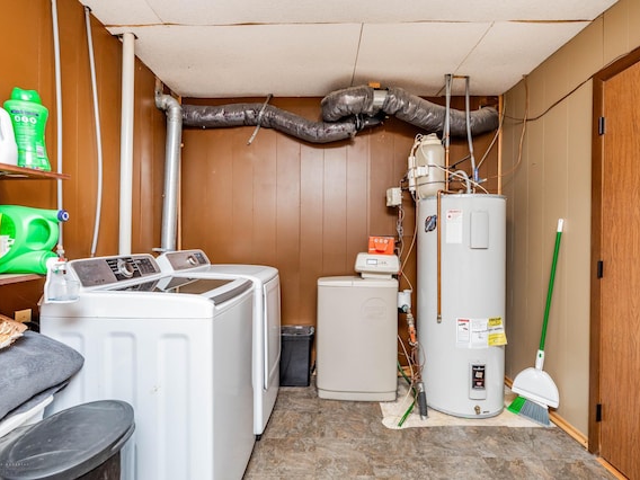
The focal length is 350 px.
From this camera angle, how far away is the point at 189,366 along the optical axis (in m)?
1.25

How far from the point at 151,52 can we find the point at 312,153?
131 centimetres

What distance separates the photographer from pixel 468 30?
79.1 inches

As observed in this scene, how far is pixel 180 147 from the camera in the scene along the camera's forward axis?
281 cm

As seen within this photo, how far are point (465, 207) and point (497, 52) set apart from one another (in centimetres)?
101

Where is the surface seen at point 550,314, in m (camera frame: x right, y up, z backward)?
(1.46, -0.48, -2.24)

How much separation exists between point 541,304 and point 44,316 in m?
2.70

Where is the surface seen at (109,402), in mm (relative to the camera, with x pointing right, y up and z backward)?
(-697, -540, -1183)

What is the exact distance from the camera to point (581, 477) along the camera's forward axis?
5.60 feet

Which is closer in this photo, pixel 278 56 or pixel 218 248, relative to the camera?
pixel 278 56

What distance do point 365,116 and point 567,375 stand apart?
6.98 feet

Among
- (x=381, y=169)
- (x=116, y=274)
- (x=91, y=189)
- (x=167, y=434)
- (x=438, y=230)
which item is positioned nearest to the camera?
(x=167, y=434)

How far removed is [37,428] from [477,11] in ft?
8.26

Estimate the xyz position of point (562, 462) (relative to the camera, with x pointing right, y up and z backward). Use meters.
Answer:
(1.25, -1.14, -1.81)

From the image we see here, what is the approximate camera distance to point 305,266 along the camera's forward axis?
2970mm

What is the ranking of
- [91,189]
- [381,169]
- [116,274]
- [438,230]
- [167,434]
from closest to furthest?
[167,434] < [116,274] < [91,189] < [438,230] < [381,169]

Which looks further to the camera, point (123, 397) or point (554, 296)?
point (554, 296)

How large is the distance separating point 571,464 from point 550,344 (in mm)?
677

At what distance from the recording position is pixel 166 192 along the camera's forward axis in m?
2.58

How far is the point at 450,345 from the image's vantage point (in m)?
2.26

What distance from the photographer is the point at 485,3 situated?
5.82ft

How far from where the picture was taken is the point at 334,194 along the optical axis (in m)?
2.95
